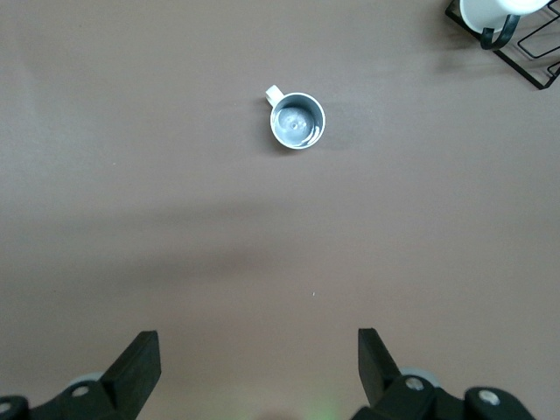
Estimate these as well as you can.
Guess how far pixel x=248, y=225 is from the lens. 625 millimetres.
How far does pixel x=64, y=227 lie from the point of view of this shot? 617 millimetres.
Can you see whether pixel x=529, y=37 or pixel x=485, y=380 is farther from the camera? Pixel x=485, y=380.
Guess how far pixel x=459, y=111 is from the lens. 598 millimetres.
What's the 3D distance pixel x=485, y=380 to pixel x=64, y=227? 881 millimetres.
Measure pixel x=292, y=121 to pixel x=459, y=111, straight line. 299 millimetres.
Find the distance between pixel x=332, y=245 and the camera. 636 millimetres.
